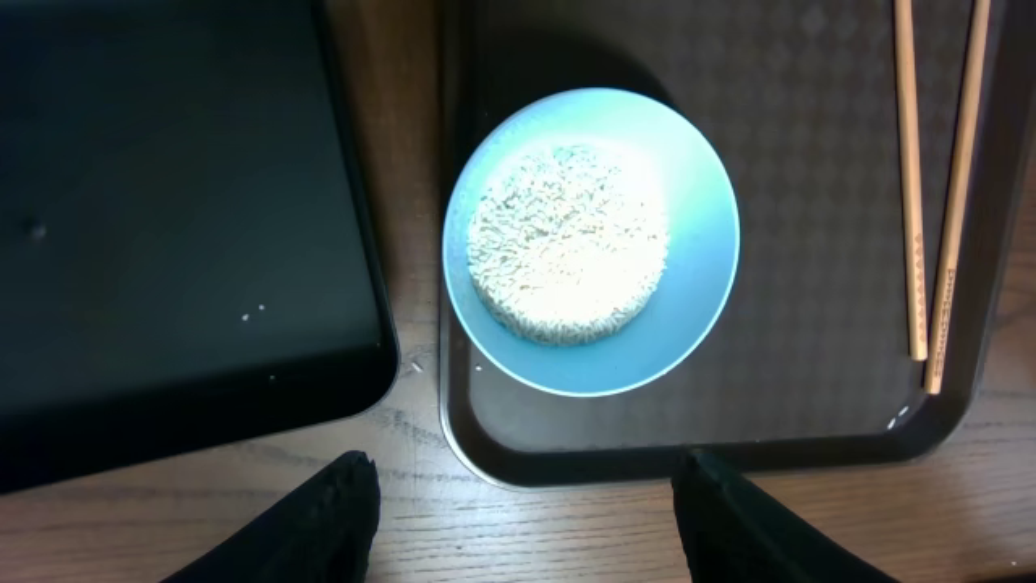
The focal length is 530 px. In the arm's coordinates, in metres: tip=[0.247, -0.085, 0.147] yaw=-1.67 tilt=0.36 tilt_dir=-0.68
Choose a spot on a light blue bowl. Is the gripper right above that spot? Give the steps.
Light blue bowl: at (606, 366)
Spot straight below the gripper: (461, 330)
Error right in the image ~ 0.065 m
Error up in the image ~ -0.022 m
Image right, in the arm's axes = (cos(yaw), sin(yaw)) = (cos(-1.67), sin(-1.67)) = (-0.099, -0.995)
Image up, in the arm's axes = (-sin(yaw), cos(yaw)) = (0.995, -0.099)
Move = error right * image right + error up * image up = 0.065 * (-0.099, -0.995) + (-0.022) * (0.995, -0.099) = (-0.028, -0.062) m
Target = tip + move = (0.247, -0.085) + (-0.028, -0.062) = (0.219, -0.147) m
Distance to move = sqrt((-0.028)**2 + (-0.062)**2) = 0.068 m
Lined up (within 0.02 m)? 0.068 >= 0.02, so no
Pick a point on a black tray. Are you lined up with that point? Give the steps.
Black tray: at (793, 394)
Spot straight below the gripper: (461, 330)
Error right in the image ~ 0.187 m
Error up in the image ~ -0.054 m
Image right, in the arm's axes = (cos(yaw), sin(yaw)) = (cos(-1.67), sin(-1.67)) = (-0.099, -0.995)
Image up, in the arm's axes = (-sin(yaw), cos(yaw)) = (0.995, -0.099)
Move = error right * image right + error up * image up = 0.187 * (-0.099, -0.995) + (-0.054) * (0.995, -0.099) = (-0.072, -0.181) m
Target = tip + move = (0.247, -0.085) + (-0.072, -0.181) = (0.175, -0.266) m
Distance to move = sqrt((-0.072)**2 + (-0.181)**2) = 0.195 m
Lined up (within 0.02 m)? 0.195 >= 0.02, so no
